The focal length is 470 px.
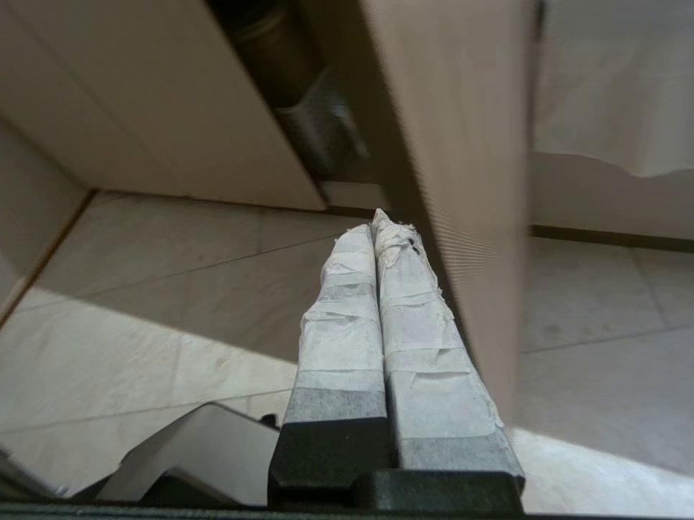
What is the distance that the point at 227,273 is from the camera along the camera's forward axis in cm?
110.6

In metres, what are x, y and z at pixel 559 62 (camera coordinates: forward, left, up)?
(0.555, -0.253, 0.235)

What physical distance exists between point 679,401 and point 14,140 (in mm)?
1608

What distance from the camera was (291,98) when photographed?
2.970ft

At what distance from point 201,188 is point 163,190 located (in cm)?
15.8

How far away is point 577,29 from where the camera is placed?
20.58 inches

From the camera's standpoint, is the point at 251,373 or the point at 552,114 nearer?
the point at 552,114

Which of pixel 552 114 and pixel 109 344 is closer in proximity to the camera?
pixel 552 114

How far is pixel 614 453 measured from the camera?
0.671 metres

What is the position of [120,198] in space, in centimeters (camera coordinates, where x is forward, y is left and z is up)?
(141.1, 70.0, 19.0)

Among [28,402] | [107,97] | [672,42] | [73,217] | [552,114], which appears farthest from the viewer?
[73,217]

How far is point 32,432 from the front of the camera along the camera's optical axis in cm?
103.2

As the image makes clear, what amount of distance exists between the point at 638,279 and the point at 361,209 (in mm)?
545

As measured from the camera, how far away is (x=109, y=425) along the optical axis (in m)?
0.979

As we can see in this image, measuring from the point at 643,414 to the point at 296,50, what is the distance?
0.836 metres

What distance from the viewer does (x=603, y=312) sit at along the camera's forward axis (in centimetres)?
78.0

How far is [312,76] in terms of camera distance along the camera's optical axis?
895mm
